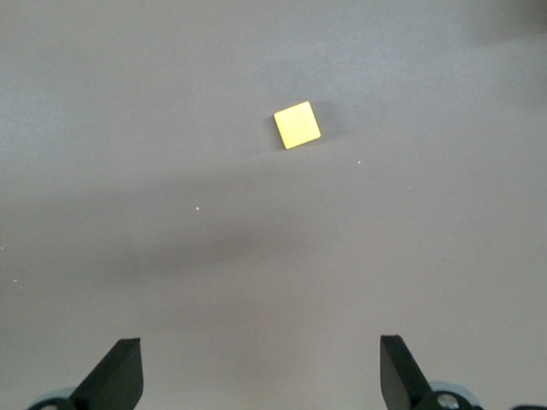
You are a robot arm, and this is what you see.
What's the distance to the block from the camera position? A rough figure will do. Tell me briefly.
It's about 53 cm away.
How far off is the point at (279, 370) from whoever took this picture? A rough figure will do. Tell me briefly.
The point at (279, 370) sits about 66 cm away.
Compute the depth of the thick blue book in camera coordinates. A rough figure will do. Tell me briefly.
This photo doesn't show any thick blue book.
